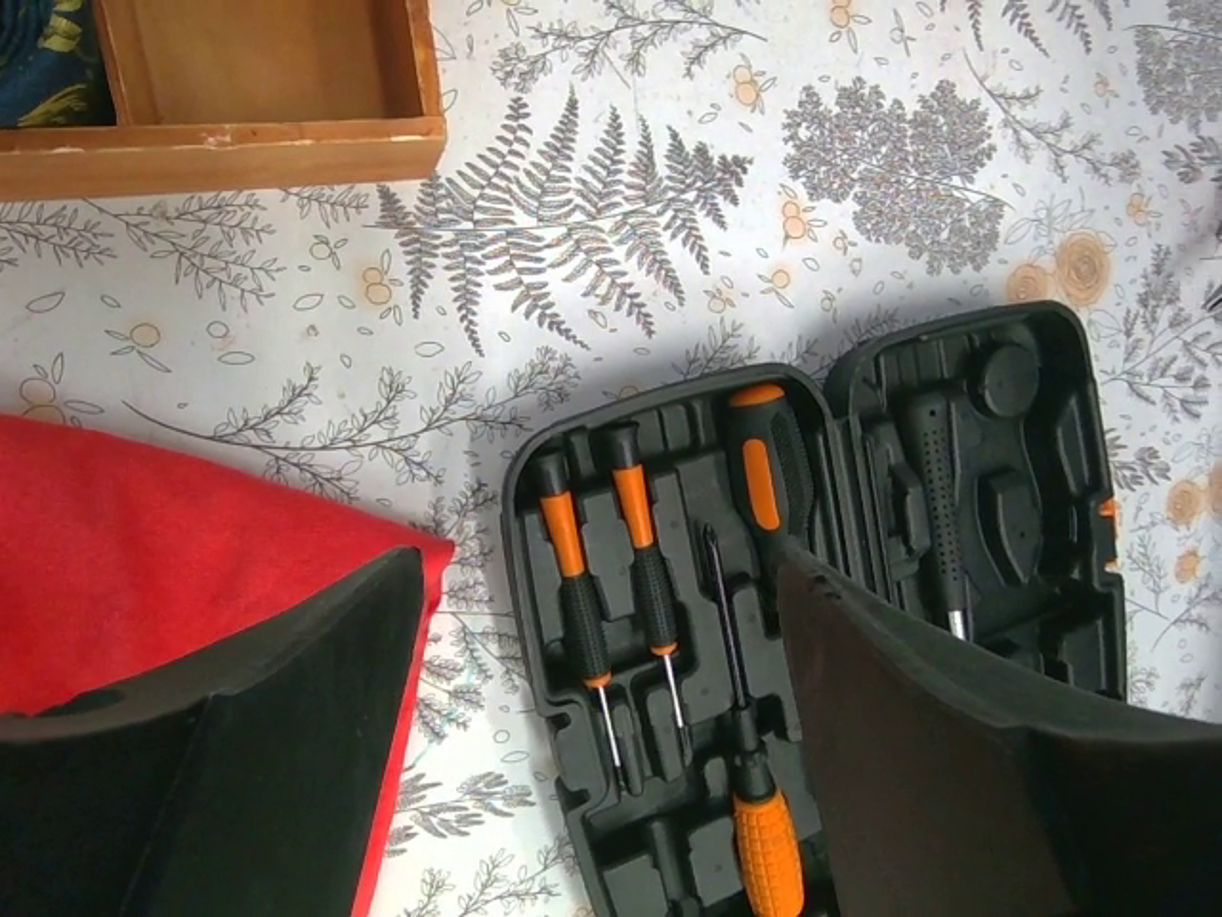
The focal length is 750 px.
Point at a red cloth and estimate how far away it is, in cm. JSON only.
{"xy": [146, 553], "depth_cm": 23.7}
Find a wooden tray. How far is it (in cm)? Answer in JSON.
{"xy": [239, 94], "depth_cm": 24.8}
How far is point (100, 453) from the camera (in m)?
0.236
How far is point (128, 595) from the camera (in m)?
0.234
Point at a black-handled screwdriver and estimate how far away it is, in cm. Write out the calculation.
Location: (652, 577)
Edge pixels: (616, 427), (683, 729)
Apparent size = √((683 − 616)² + (729 − 427)²) = 309 px
Physical size ≈ 12.8 cm
Distance = focal length × physical size / apparent size = 750 × 12.8 / 309 = 31.1 cm
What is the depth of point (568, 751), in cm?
27.8
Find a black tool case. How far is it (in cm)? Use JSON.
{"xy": [1024, 486], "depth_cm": 36.1}
